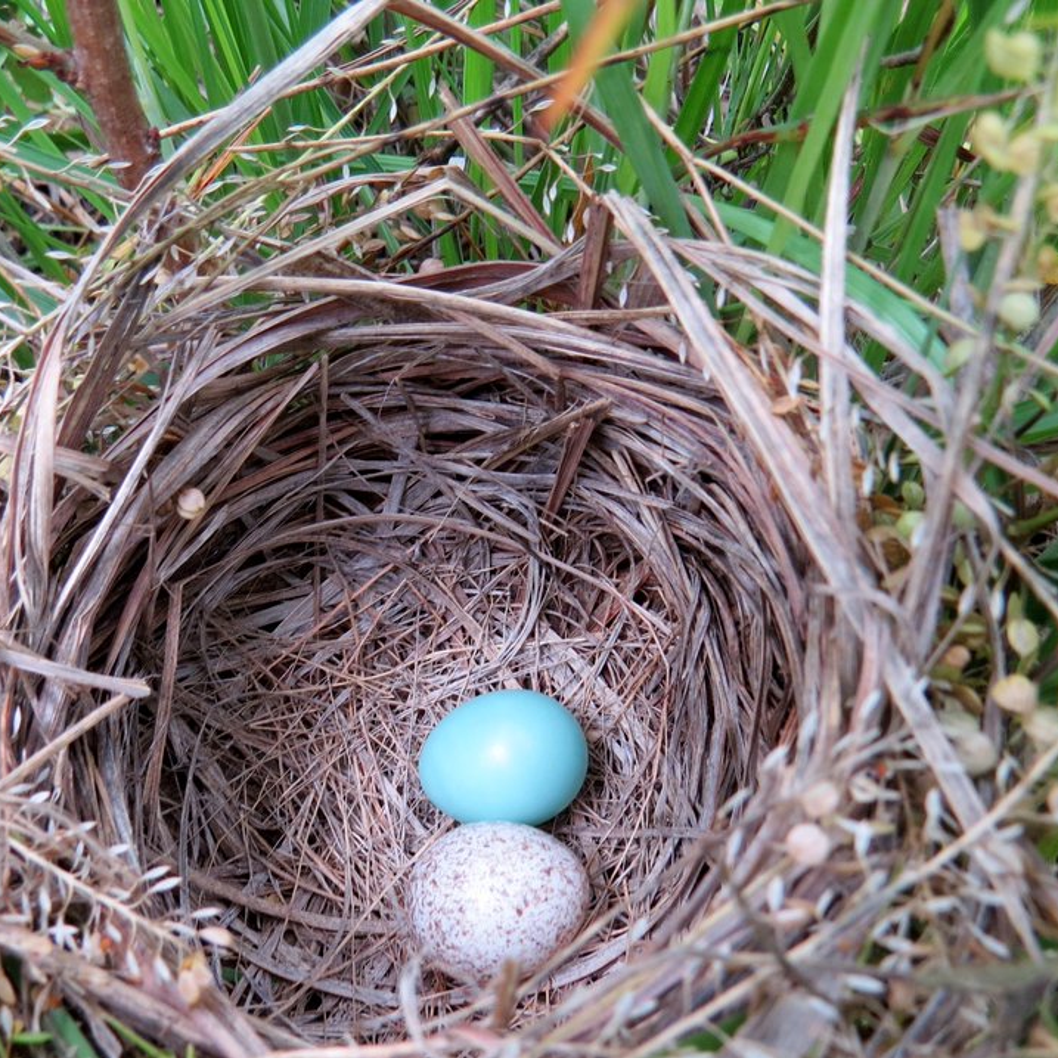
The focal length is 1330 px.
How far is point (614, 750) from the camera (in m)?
0.17
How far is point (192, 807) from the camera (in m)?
0.16
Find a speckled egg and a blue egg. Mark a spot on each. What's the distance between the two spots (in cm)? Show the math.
Speckled egg: at (495, 897), depth ~ 14.4 cm
Blue egg: at (505, 760), depth ~ 15.4 cm
Difference across the image ~ 1.4 cm
Depth difference = 15.4 - 14.4 = 1.0 cm
Straight-line distance = sqrt(difference across the image**2 + depth difference**2) = sqrt(1.4**2 + 1.0**2) = 1.7 cm
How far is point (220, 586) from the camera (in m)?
0.16
